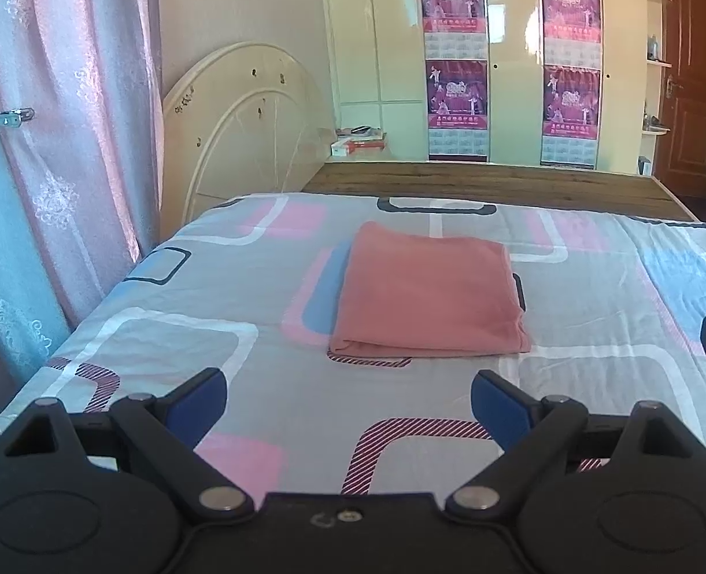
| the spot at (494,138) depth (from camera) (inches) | 101.5 |
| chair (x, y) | not in frame |
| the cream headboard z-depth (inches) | 56.2 |
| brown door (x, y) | (696,89) |
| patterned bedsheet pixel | (245,343) |
